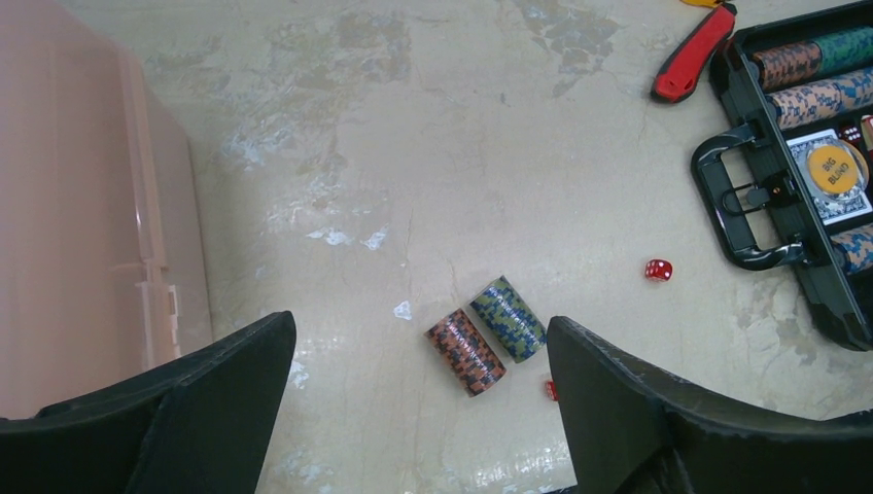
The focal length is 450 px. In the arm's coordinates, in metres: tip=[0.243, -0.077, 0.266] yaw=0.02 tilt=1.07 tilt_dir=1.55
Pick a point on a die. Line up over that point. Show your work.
Die: at (659, 268)
Spot straight below the gripper: (412, 340)
Gap right in the picture ≈ 0.229 m
Gap up in the picture ≈ 0.066 m
Picture right, in the arm's axes = (cos(yaw), sin(yaw)) = (cos(0.02), sin(0.02)) = (1.000, 0.020)
Picture up, in the arm's axes = (-sin(yaw), cos(yaw)) = (-0.020, 1.000)
Move = gap right × picture right + gap up × picture up = 0.229 × (1.000, 0.020) + 0.066 × (-0.020, 1.000) = (0.228, 0.071) m
New position = tip + move = (0.243, -0.077) + (0.228, 0.071) = (0.471, -0.006) m
Distance to move = √(0.228² + 0.071²) = 0.239 m
Lined up already (within 0.02 m)? 0.239 ≥ 0.02, so no
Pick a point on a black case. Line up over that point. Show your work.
Black case: at (838, 292)
Spot straight below the gripper: (412, 340)
Gap right in the picture ≈ 0.381 m
Gap up in the picture ≈ 0.041 m
Picture right, in the arm's axes = (cos(yaw), sin(yaw)) = (cos(0.02), sin(0.02)) = (1.000, 0.020)
Picture up, in the arm's axes = (-sin(yaw), cos(yaw)) = (-0.020, 1.000)
Move = gap right × picture right + gap up × picture up = 0.381 × (1.000, 0.020) + 0.041 × (-0.020, 1.000) = (0.380, 0.049) m
New position = tip + move = (0.243, -0.077) + (0.380, 0.049) = (0.623, -0.028) m
Distance to move = √(0.380² + 0.049²) = 0.383 m
Lined up already (within 0.02 m)? 0.383 ≥ 0.02, so no
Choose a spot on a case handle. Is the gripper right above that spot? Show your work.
Case handle: at (756, 259)
Spot straight below the gripper: (412, 340)
Gap right in the picture ≈ 0.324 m
Gap up in the picture ≈ 0.075 m
Picture right, in the arm's axes = (cos(yaw), sin(yaw)) = (cos(0.02), sin(0.02)) = (1.000, 0.020)
Picture up, in the arm's axes = (-sin(yaw), cos(yaw)) = (-0.020, 1.000)
Move = gap right × picture right + gap up × picture up = 0.324 × (1.000, 0.020) + 0.075 × (-0.020, 1.000) = (0.323, 0.081) m
New position = tip + move = (0.243, -0.077) + (0.323, 0.081) = (0.566, 0.004) m
Distance to move = √(0.323² + 0.081²) = 0.333 m
Lined up (within 0.02 m)? 0.333 ≥ 0.02, so no
